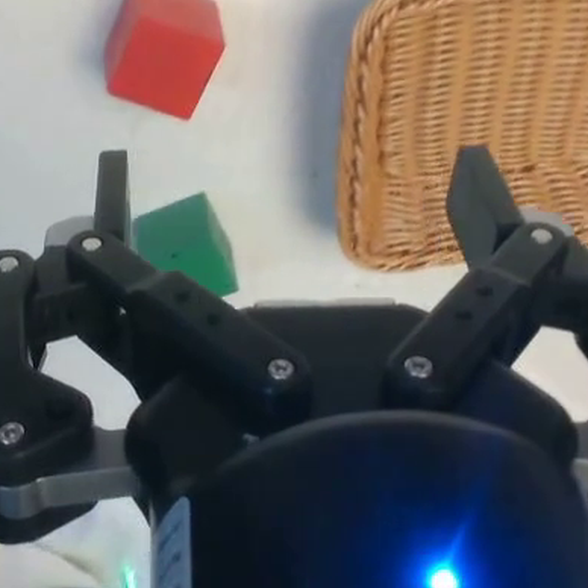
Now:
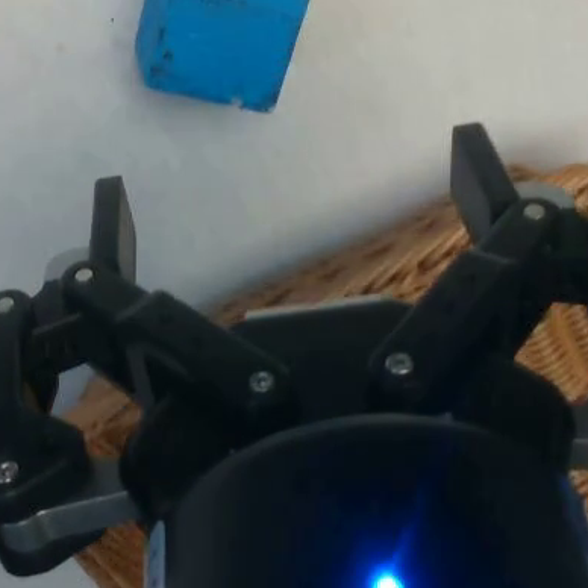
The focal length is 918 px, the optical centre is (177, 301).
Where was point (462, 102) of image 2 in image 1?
out of view
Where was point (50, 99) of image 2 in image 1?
out of view
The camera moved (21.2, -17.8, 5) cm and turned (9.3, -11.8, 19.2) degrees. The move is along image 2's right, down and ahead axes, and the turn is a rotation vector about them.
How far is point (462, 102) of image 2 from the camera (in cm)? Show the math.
Same point in image 1: out of view, so can't triangulate
Depth by eye ≈ 40.0 cm
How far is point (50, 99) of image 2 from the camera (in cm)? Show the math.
Same point in image 1: out of view, so can't triangulate
Depth by eye ≈ 38.0 cm
